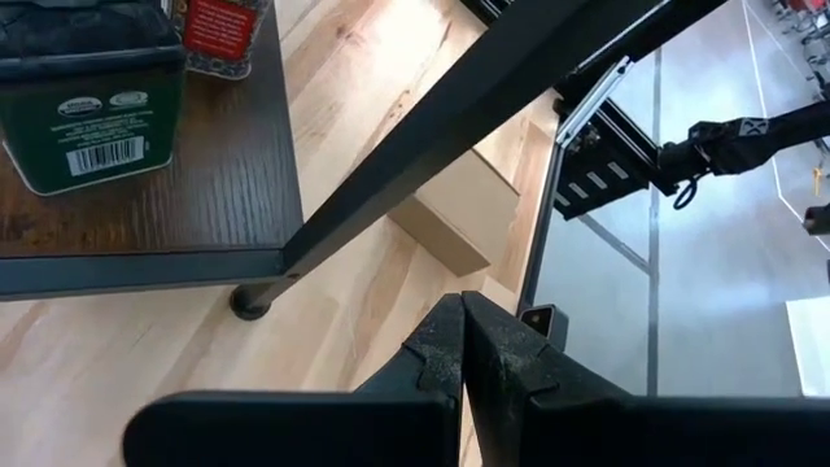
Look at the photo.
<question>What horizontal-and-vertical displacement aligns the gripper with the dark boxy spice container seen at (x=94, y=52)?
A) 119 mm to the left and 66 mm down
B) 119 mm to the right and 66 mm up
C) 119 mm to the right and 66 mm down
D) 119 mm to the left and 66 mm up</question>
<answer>D) 119 mm to the left and 66 mm up</answer>
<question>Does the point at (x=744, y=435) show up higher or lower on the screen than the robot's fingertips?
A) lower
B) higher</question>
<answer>A) lower</answer>
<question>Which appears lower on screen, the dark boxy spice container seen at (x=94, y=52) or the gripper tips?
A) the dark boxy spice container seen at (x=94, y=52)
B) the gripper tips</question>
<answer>B) the gripper tips</answer>
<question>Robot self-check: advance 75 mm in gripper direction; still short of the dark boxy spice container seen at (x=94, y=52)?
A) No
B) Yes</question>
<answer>A) No</answer>
